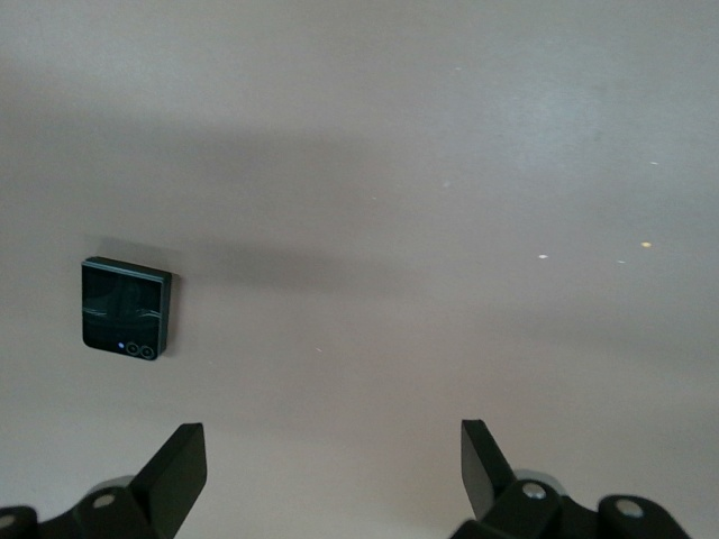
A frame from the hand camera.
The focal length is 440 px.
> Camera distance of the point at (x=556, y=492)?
104mm
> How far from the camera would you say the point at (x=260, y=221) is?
358mm
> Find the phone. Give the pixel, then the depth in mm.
(x=127, y=307), 373mm
